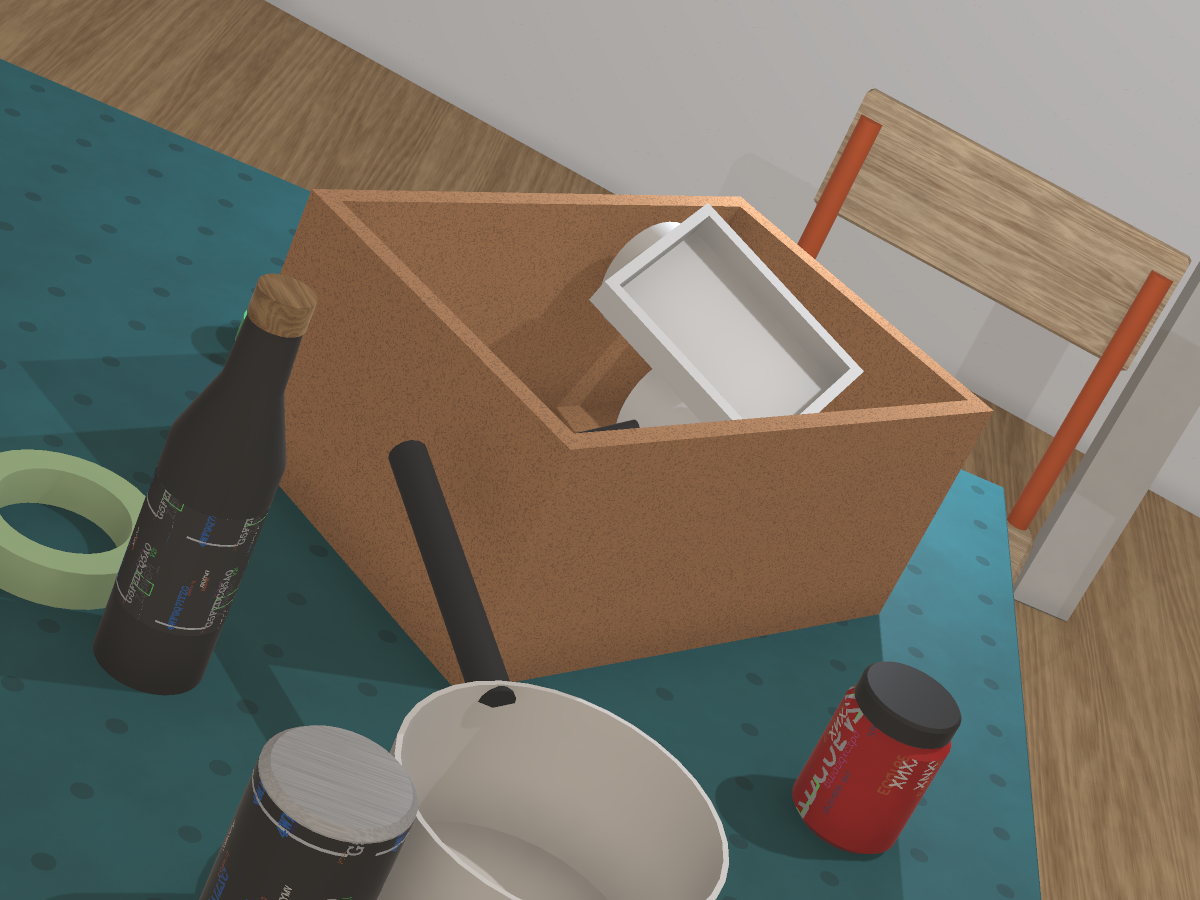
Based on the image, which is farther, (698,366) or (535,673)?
(698,366)

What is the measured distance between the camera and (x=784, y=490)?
1373mm

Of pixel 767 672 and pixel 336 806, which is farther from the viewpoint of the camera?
pixel 767 672

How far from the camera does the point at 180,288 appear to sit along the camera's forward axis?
154.8 centimetres

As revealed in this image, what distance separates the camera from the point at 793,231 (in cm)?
431.0

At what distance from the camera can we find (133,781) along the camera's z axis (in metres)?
1.119

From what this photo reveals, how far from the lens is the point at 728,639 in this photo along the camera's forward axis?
144.4 centimetres

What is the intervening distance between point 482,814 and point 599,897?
7.4 cm

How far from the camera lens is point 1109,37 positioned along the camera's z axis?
3.985 m

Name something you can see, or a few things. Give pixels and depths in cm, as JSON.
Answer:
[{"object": "bottle", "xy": [206, 504], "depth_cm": 112.3}]

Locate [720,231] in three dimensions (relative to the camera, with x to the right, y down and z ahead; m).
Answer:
(0.078, -0.142, 1.484)

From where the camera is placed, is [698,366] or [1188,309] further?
[1188,309]

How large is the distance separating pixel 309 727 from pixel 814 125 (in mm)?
3322

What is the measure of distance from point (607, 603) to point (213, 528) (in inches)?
11.10

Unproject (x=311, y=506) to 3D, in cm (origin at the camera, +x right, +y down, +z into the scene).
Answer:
(-17.3, 3.4, 137.1)

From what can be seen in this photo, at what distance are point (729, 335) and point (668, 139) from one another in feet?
9.557

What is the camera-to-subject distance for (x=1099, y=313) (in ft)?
8.727

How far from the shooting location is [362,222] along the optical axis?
52.74 inches
